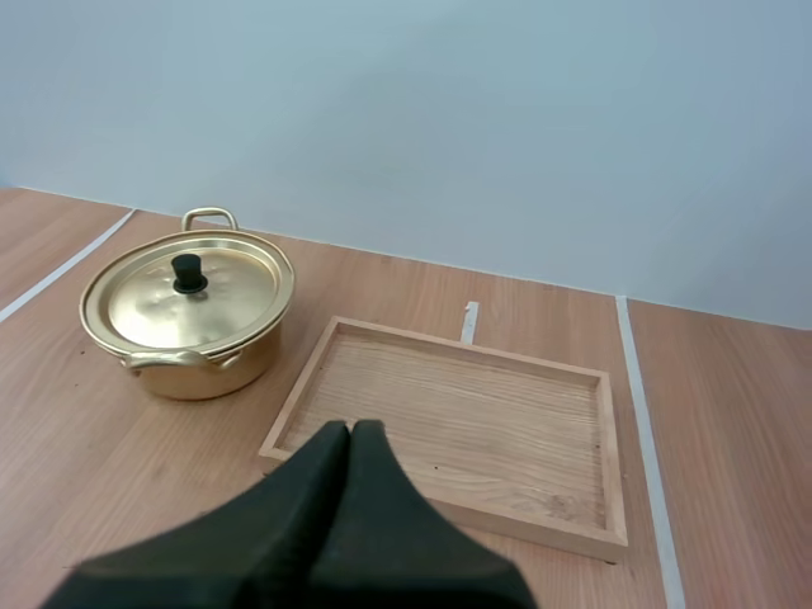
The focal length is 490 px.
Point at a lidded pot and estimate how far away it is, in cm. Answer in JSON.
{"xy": [192, 311], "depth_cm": 38.6}
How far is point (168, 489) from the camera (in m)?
0.351
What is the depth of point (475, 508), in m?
0.333
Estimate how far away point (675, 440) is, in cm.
41.2
